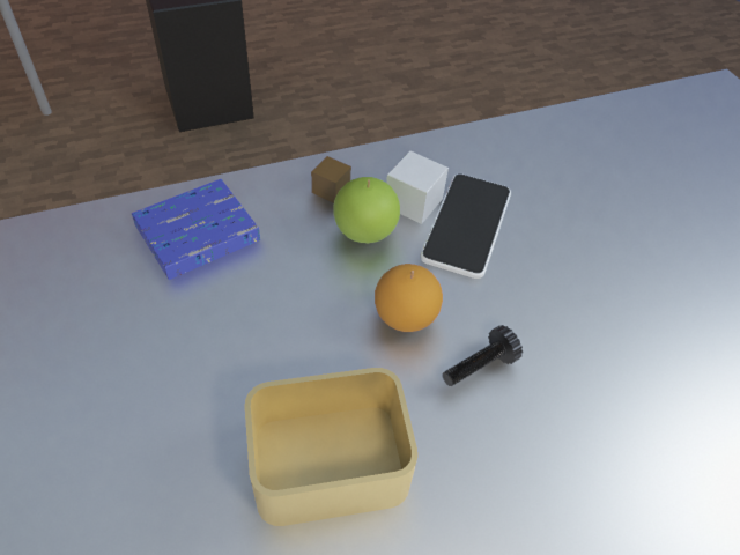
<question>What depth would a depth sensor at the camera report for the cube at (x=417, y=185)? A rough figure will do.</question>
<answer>I'd say 0.74 m.</answer>
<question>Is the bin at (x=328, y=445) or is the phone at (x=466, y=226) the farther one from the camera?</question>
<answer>Looks like the phone.</answer>
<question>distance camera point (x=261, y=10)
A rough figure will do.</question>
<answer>2.52 m from the camera.</answer>
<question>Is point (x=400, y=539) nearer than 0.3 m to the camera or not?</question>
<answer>No</answer>
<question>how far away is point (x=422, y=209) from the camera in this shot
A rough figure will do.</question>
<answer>The depth is 0.75 m.</answer>
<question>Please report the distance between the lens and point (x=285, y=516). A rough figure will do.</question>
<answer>Point (x=285, y=516) sits about 0.53 m away.</answer>
